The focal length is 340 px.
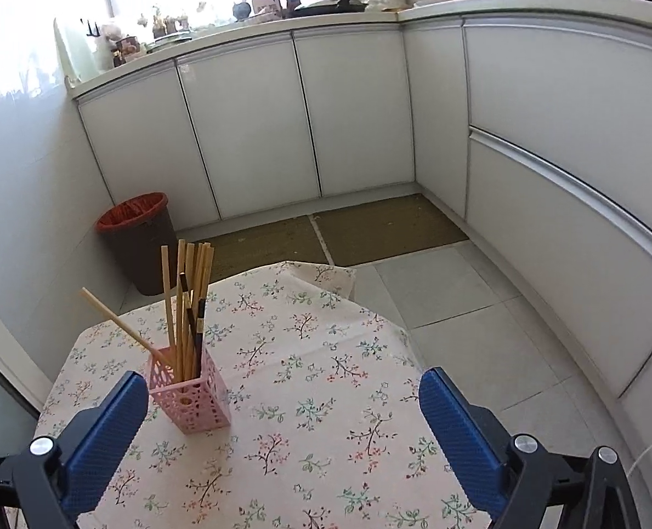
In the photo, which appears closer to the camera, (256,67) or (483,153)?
(483,153)

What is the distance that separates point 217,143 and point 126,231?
0.448m

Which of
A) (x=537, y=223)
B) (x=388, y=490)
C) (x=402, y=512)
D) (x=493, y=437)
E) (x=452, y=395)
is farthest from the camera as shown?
(x=537, y=223)

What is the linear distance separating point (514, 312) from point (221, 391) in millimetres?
782

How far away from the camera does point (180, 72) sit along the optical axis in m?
0.928

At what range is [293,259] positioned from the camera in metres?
1.141

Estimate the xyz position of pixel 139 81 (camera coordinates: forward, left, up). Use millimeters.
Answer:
(901, 613, 643)

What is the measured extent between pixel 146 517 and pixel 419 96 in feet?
4.388

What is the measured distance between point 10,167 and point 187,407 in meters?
0.757

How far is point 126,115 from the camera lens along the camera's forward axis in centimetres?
95.5

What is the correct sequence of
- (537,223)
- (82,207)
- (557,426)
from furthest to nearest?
(82,207) → (537,223) → (557,426)

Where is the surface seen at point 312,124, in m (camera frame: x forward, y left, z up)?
(1.145, 0.039, 0.507)

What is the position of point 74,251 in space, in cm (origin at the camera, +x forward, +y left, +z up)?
(80.7, 74.6, 4.8)

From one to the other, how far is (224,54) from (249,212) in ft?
2.036

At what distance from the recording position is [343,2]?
960 mm

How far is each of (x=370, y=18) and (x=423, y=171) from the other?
625 millimetres

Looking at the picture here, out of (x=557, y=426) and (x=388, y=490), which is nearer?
(x=388, y=490)

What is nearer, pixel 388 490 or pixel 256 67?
pixel 388 490

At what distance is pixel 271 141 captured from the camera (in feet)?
3.771

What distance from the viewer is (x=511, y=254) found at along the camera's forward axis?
0.837 m

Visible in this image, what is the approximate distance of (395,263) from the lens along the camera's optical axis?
3.486 ft

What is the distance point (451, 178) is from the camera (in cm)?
106.8

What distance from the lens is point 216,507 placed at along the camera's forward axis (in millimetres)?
290
